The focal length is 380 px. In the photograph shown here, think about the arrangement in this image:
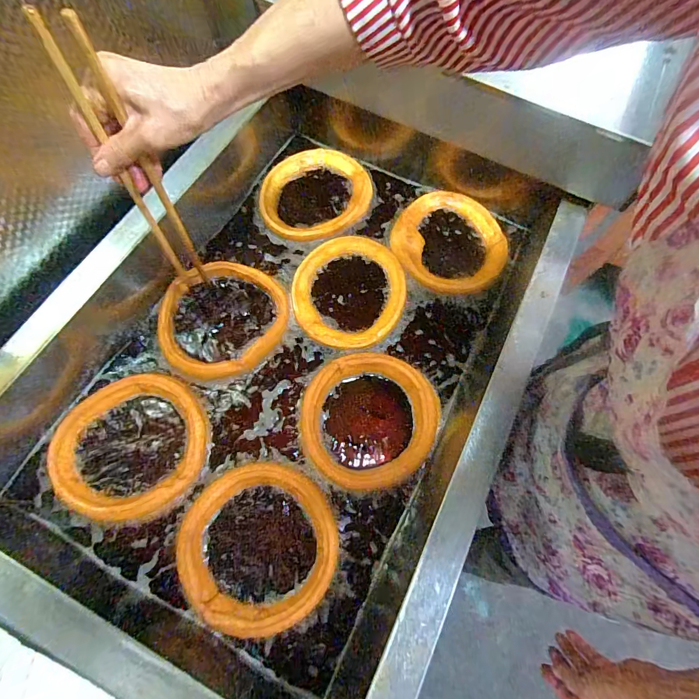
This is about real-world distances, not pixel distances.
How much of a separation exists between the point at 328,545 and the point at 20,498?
40.1 cm

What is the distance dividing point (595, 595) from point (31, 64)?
33.65 inches

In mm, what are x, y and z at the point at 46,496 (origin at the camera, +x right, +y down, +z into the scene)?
(-393, 191, 492)

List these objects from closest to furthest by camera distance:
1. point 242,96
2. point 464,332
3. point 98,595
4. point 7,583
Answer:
point 242,96, point 7,583, point 98,595, point 464,332

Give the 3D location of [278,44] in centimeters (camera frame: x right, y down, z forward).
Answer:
(-5.5, -23.9, 29.7)

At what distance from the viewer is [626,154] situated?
0.49m

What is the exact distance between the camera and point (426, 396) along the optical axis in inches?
21.43

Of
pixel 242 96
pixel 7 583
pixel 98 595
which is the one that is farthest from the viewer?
pixel 98 595

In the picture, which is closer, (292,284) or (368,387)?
(368,387)

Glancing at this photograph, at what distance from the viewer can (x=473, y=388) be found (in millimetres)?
559

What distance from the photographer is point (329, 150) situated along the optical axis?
708 mm

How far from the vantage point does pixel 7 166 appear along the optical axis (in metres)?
0.40

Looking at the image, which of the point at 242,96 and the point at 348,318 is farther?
the point at 348,318

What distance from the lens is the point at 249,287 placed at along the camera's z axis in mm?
605

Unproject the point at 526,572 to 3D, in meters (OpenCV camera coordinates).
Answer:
(0.302, 0.379, 0.645)

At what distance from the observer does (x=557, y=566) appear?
512mm

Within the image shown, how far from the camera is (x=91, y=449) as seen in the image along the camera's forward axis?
1.671 ft

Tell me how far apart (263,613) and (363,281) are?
0.47 metres

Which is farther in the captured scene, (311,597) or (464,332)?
(464,332)

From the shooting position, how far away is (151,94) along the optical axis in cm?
30.3

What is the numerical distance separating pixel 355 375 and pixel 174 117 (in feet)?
1.18

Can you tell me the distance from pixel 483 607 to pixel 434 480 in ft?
2.82

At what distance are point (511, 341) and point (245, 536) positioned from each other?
0.42 metres
